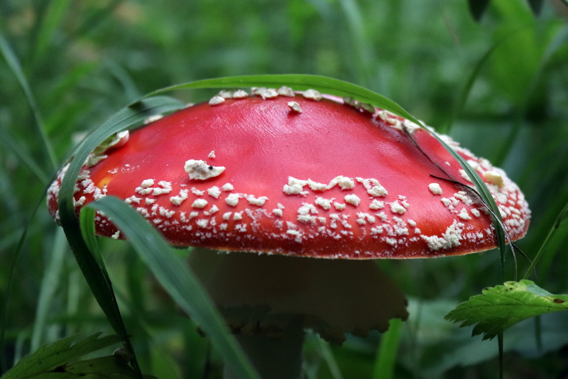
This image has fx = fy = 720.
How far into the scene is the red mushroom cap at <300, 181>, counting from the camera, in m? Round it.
0.19 m
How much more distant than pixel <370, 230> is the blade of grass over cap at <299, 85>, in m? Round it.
0.03 m
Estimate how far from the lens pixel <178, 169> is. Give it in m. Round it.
0.19 m
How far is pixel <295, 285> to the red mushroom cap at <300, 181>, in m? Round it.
0.05 m
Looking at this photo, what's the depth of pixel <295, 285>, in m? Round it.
0.22 m
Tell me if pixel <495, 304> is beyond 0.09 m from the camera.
Yes
